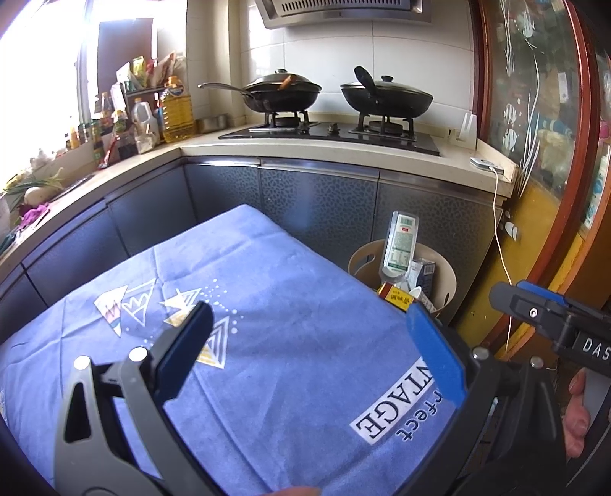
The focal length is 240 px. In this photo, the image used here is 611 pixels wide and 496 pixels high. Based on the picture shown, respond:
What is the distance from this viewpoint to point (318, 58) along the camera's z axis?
0.877m

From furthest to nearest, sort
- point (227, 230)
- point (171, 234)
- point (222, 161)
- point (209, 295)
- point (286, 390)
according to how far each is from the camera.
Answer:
point (171, 234), point (222, 161), point (227, 230), point (209, 295), point (286, 390)

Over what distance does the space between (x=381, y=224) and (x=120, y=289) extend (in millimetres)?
654

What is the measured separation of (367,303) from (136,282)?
1.250 ft

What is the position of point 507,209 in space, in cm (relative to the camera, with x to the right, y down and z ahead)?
(55.2, -9.0, 47.7)

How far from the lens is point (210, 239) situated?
0.423 metres

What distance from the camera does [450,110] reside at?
30.71 inches

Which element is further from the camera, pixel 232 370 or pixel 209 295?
pixel 209 295

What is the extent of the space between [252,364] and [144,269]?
0.911 feet

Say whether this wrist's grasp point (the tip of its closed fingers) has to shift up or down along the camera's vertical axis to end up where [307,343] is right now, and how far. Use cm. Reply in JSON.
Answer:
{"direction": "down", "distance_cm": 8.6}

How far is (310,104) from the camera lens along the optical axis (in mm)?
811

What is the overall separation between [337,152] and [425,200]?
0.265m

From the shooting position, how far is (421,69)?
73.7cm

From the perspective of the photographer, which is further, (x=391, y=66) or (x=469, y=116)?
(x=391, y=66)

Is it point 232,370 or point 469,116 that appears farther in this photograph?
point 469,116

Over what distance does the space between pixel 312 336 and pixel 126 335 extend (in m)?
0.274

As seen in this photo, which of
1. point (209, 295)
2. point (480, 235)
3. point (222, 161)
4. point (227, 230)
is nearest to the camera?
point (209, 295)

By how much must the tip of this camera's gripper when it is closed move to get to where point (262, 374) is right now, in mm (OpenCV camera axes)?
(-53, 116, 103)

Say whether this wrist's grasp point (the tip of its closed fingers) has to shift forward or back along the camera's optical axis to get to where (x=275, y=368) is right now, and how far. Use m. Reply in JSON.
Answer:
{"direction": "forward", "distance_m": 0.109}

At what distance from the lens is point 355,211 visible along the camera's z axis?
2.180ft

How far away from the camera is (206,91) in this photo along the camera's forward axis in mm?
1043

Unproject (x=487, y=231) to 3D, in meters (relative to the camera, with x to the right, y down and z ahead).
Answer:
(0.496, -0.030, 0.518)

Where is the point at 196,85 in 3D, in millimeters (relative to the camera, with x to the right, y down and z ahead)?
(-614, -858, 970)

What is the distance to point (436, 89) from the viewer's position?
759 mm

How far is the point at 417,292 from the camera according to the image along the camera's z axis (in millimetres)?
404

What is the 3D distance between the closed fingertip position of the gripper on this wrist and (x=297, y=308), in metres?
0.173

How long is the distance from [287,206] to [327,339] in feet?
1.793
